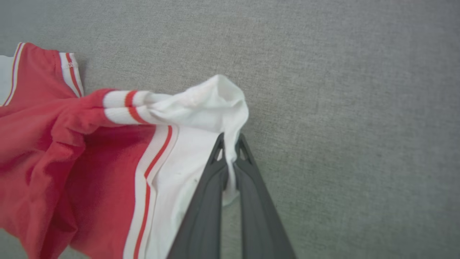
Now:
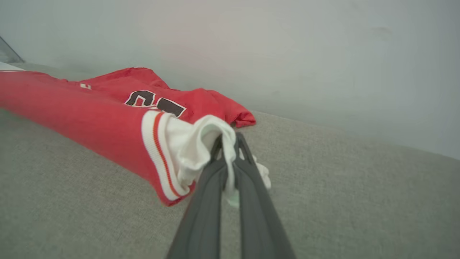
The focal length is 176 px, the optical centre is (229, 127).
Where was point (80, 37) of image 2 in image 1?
out of view
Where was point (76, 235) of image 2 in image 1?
[189, 31]
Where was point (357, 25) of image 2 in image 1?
out of view
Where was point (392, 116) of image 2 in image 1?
out of view
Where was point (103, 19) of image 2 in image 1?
out of view
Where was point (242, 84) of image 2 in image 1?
out of view
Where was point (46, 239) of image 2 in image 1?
[164, 39]
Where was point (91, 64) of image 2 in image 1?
out of view
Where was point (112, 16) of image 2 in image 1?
out of view
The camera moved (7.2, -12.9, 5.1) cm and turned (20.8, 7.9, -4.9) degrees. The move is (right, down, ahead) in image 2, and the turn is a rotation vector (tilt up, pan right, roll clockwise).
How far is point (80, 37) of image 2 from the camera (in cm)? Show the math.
Same point in image 1: out of view, so can't triangulate
Depth ≈ 45.0 cm
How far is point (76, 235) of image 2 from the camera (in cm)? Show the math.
Same point in image 1: (189, 31)
Lens distortion: too large to triangulate
Depth ≈ 14.6 cm
